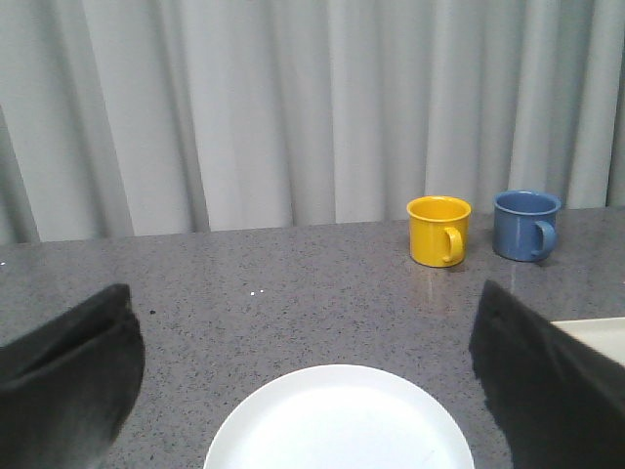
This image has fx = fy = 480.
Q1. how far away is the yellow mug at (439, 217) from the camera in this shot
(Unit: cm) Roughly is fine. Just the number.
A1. 63

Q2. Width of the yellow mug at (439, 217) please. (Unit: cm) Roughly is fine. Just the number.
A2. 7

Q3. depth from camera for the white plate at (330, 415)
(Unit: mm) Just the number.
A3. 396

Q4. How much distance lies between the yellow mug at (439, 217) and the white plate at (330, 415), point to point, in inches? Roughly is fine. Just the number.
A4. 13

